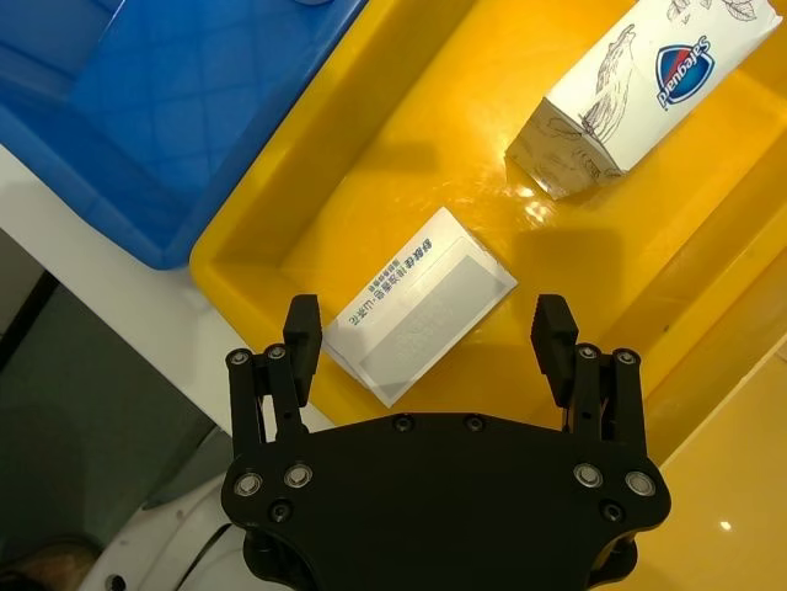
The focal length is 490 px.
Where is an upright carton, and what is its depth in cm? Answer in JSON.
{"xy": [615, 92], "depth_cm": 14.1}
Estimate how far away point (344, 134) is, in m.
0.231
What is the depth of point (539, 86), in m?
0.239
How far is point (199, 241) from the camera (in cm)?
20.9
